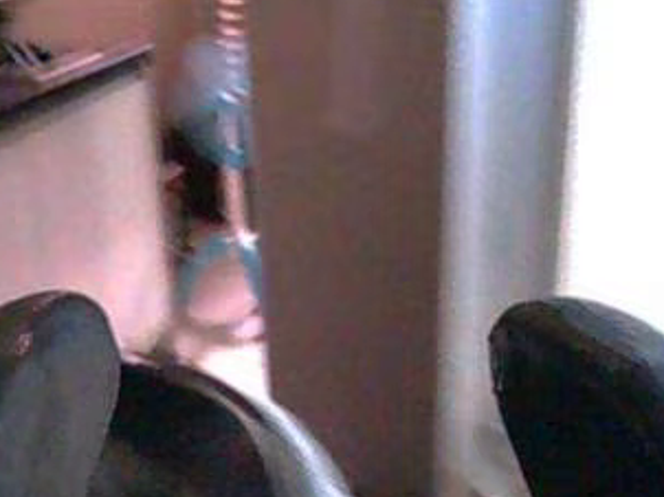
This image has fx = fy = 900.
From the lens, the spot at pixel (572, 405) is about 0.09 m away.
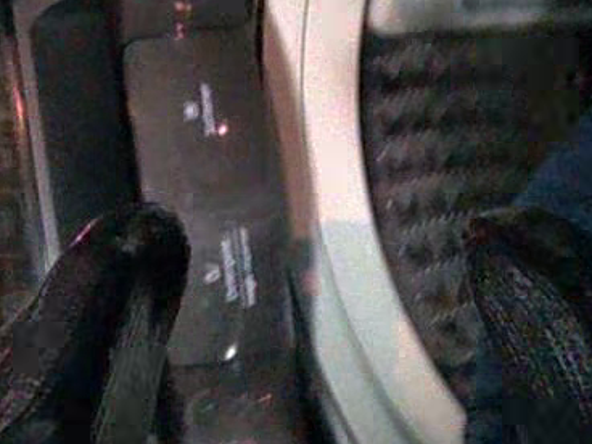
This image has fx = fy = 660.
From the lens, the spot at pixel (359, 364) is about 0.35 m away.
